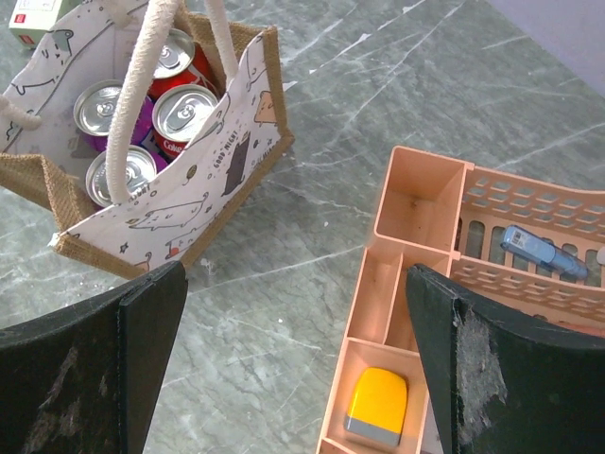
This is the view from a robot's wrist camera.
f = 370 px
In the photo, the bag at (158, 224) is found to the left of the gripper.
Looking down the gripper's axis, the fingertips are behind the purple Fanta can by 187mm.
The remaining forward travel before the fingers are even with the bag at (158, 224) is 99mm.
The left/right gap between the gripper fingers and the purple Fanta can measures 174mm to the left.
